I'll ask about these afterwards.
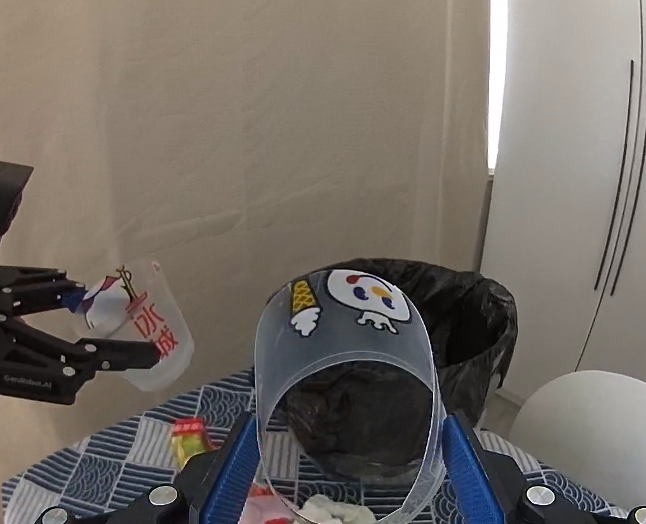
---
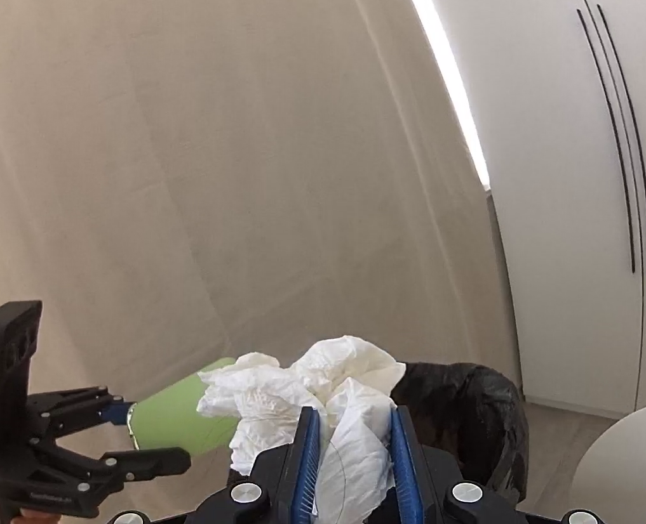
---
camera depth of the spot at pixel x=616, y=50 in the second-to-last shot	821 millimetres
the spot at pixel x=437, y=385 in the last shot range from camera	346 millimetres
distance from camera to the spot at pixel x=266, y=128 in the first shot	707 millimetres
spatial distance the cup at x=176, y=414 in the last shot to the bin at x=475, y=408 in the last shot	234 millimetres
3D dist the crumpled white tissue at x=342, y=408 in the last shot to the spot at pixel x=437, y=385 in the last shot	254 millimetres
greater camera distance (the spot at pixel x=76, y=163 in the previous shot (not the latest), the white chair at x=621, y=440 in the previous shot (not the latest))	The spot at pixel x=76, y=163 in the previous shot (not the latest)
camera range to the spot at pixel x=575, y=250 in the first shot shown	1122 millimetres
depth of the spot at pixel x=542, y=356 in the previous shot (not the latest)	1290 millimetres
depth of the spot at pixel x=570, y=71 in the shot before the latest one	972 millimetres
